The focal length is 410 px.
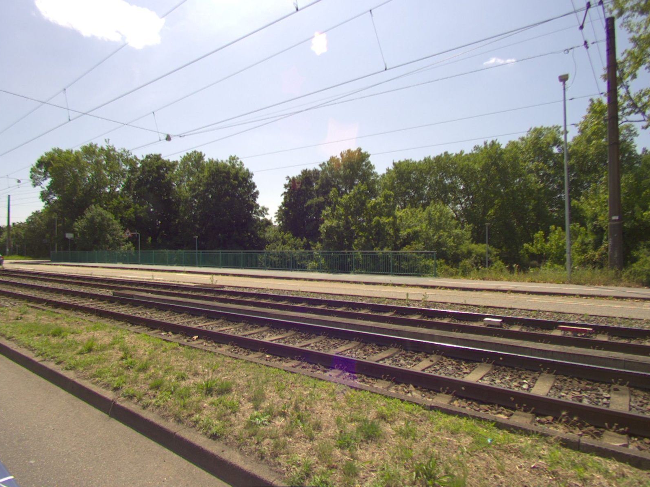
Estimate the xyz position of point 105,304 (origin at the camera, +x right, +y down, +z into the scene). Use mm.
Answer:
(-6126, 1662, 10884)

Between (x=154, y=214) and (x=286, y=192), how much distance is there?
2151cm

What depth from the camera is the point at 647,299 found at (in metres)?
13.8

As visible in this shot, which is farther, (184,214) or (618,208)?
(184,214)

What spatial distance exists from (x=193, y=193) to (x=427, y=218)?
3240 centimetres

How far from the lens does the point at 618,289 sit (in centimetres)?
1559

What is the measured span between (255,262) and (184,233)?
52.1ft

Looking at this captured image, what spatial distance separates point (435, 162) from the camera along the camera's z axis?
68.2 m

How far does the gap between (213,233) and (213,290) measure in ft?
145

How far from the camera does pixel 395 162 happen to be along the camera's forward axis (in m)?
69.9

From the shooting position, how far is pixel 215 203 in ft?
183

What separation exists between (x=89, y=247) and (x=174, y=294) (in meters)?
42.3

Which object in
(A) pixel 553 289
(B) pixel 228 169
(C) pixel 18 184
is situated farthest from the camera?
(B) pixel 228 169

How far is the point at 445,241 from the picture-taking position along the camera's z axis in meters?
44.2

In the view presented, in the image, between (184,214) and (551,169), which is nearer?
(184,214)

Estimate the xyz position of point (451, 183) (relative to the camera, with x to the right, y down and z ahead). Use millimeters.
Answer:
(19812, -9239, 65583)

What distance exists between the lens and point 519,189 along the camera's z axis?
224ft

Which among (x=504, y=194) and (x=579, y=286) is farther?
(x=504, y=194)

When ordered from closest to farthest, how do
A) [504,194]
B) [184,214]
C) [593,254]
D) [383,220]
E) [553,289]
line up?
[553,289], [593,254], [383,220], [184,214], [504,194]

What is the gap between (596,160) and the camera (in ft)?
244

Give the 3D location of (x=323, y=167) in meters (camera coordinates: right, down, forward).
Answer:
(-0.34, -12.58, 69.34)

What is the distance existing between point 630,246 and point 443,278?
25.7 feet

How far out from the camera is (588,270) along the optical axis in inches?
702
